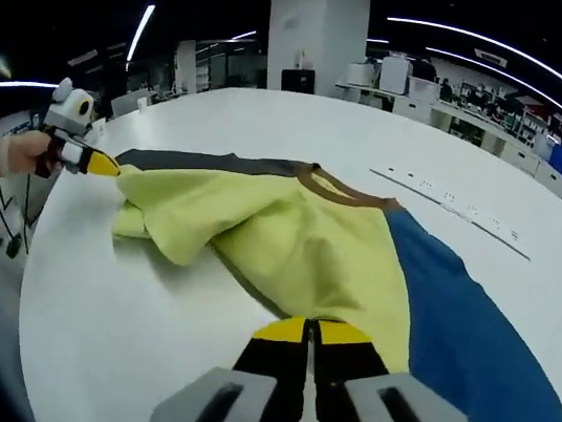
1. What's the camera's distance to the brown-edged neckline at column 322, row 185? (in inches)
10.1 inches
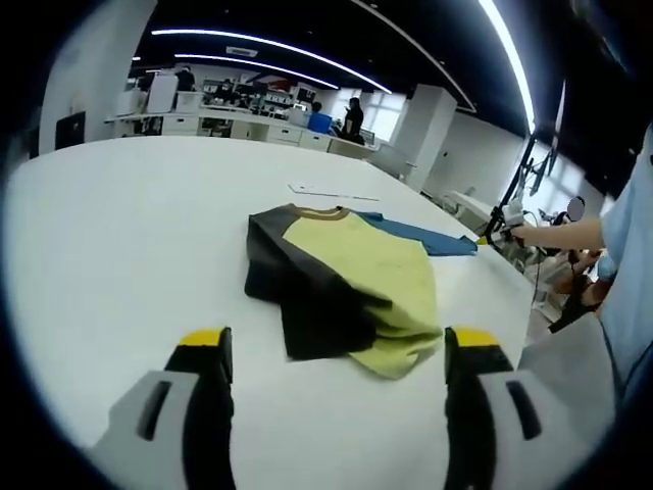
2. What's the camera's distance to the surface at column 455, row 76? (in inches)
104.9 inches
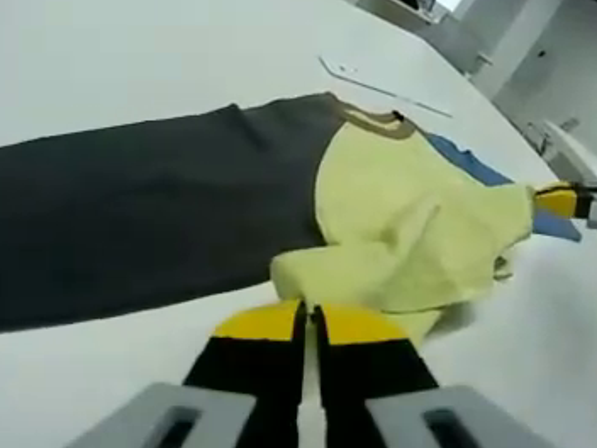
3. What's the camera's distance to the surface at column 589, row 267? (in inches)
18.5 inches
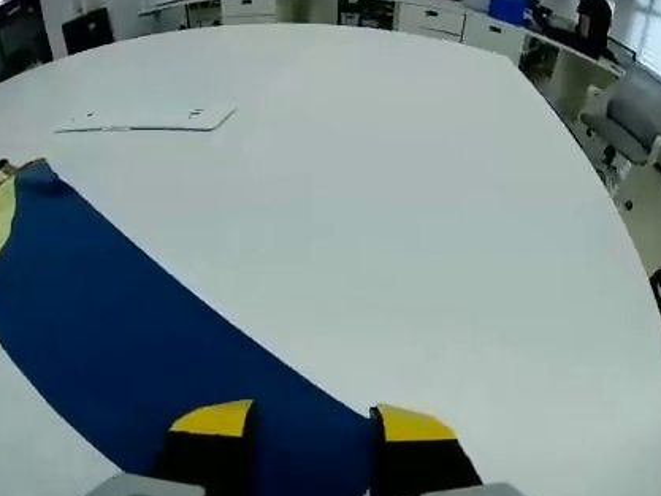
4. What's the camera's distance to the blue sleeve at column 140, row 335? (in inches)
6.4 inches
